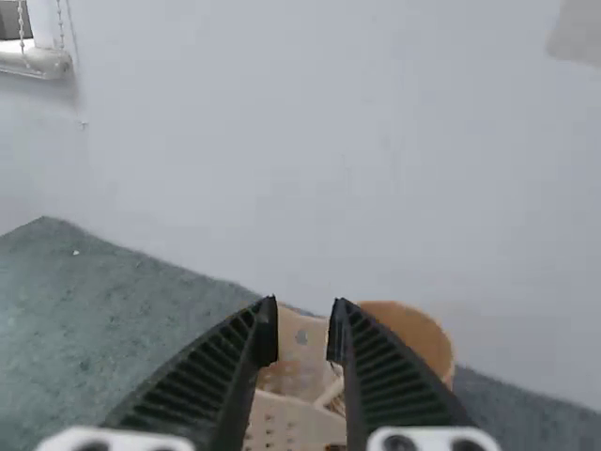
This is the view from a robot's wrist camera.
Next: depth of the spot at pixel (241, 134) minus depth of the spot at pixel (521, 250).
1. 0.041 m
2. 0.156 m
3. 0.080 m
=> 3
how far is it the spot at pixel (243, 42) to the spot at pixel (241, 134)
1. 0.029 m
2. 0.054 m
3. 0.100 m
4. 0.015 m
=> 3
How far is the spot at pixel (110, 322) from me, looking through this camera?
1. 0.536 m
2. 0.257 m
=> 1
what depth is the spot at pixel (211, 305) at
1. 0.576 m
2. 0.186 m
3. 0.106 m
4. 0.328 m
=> 1
